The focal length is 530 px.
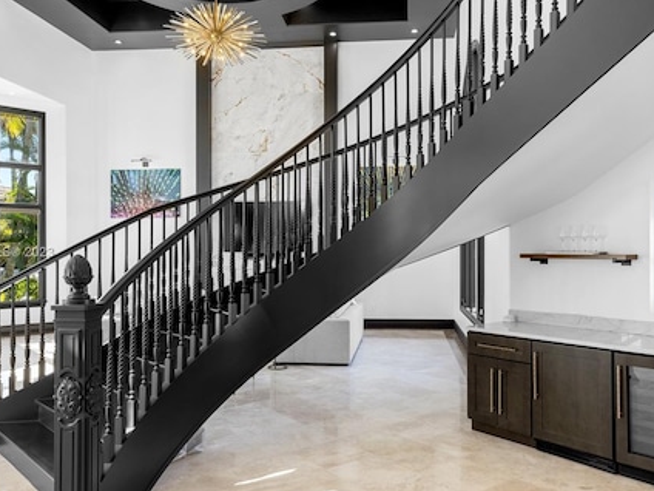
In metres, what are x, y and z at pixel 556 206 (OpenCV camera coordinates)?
(2.03, -0.35, 4.63)

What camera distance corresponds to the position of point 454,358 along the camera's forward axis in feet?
23.4

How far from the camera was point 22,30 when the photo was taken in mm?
8817

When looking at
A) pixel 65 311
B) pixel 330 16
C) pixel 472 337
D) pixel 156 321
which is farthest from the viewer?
pixel 330 16

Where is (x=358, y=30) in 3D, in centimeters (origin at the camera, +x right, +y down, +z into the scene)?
(56, -371, 924)

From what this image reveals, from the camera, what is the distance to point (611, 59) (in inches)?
105

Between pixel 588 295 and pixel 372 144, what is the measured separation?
231 centimetres

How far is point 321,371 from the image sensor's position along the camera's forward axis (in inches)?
260

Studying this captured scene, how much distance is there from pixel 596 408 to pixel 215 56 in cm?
524

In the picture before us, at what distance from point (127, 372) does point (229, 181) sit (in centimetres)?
688

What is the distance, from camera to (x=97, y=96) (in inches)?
405

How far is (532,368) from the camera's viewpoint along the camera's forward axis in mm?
4021

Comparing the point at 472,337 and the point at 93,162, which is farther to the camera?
the point at 93,162

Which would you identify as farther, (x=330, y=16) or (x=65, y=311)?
(x=330, y=16)

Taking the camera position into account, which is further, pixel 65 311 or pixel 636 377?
pixel 636 377

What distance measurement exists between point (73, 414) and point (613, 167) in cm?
413

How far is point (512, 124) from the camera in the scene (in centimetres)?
309

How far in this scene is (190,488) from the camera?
3.43 metres

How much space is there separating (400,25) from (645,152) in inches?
235

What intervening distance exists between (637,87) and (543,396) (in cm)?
224

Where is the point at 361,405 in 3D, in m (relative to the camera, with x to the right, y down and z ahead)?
(0.34, 1.56, 5.16)

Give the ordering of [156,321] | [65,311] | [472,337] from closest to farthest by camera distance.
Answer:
[65,311]
[156,321]
[472,337]

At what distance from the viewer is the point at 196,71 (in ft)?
32.7
